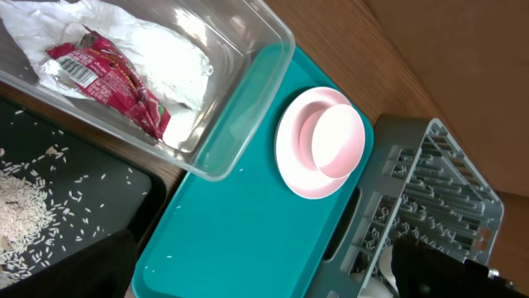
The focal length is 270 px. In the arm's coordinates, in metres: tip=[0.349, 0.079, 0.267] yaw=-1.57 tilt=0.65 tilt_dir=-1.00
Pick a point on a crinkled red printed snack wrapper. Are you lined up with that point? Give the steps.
Crinkled red printed snack wrapper: at (102, 74)
Spot straight below the gripper: (144, 153)
Gap right in the picture ~ -0.041 m
Gap up in the picture ~ 0.084 m
Picture right, in the arm's axes = (cos(yaw), sin(yaw)) = (cos(-1.57), sin(-1.57)) = (0.001, -1.000)
Picture up, in the arm's axes = (-sin(yaw), cos(yaw)) = (1.000, 0.001)
Move = gap right * picture right + gap up * picture up = -0.041 * (0.001, -1.000) + 0.084 * (1.000, 0.001) = (0.084, 0.041) m
New position = tip + move = (0.349, 0.079) + (0.084, 0.041) = (0.433, 0.120) m
Distance to move = sqrt(0.084**2 + 0.041**2) = 0.093 m
Lined up (within 0.02 m)? 0.093 >= 0.02, so no
